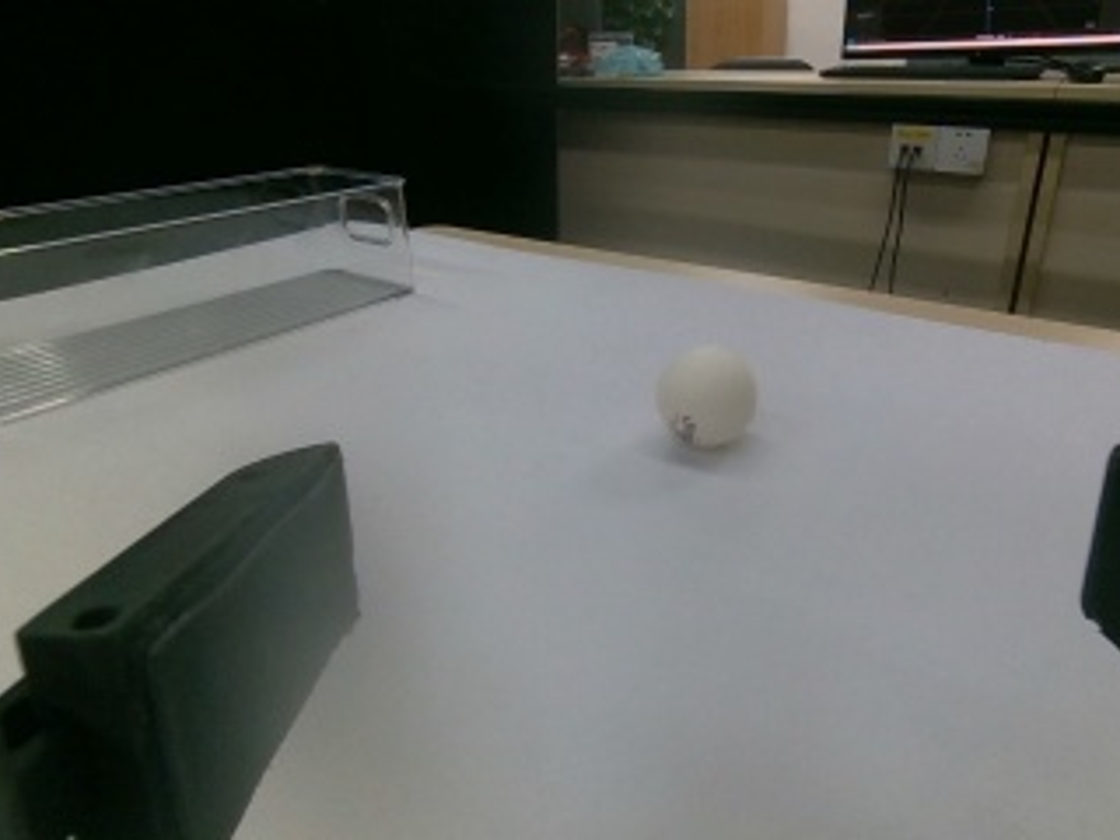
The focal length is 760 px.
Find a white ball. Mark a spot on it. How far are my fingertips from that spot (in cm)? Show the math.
Where the fingertips would meet: pixel (706, 464), depth ≈ 11.2 cm
White ball: pixel (705, 383), depth ≈ 28.6 cm
Forward = object depth − fingertip depth = 28.6 − 11.2 = 17.4 cm
Right of the fingertips ≈ 1.3 cm
Down from the fingertips ≈ -2.0 cm
Distance = √(forward² + right² + down²) = √(17.4² + 1.3² + (-2.0)²) = 17.6 cm
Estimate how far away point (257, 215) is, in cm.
39.6
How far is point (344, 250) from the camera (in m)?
0.45
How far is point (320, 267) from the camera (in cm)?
43.7
